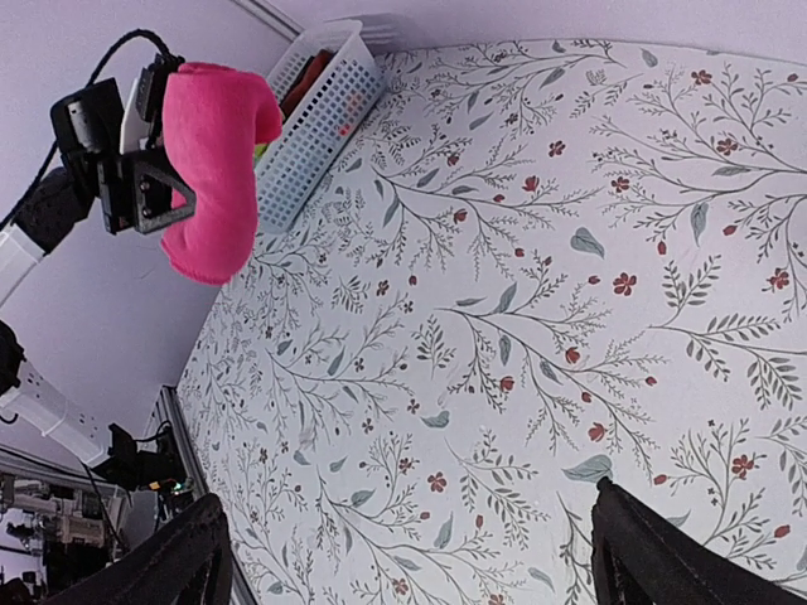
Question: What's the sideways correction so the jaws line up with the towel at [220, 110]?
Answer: 110 mm left

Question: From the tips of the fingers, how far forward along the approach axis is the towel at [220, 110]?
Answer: 187 mm

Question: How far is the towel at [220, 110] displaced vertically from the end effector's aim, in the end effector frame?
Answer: 94 mm up

